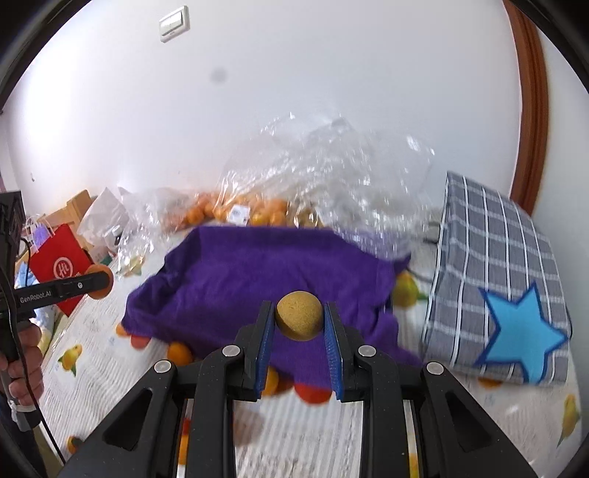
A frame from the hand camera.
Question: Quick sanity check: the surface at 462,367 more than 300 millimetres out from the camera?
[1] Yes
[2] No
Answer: 2

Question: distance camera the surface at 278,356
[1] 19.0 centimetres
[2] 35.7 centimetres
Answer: 1

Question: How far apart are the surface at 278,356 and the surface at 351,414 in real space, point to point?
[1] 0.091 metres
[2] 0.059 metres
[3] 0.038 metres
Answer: 1

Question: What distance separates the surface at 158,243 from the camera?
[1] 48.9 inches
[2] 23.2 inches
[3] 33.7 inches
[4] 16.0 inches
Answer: 4

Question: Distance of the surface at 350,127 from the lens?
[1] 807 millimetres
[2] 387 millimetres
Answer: 2

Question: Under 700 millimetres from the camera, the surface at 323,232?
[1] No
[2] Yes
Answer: 2

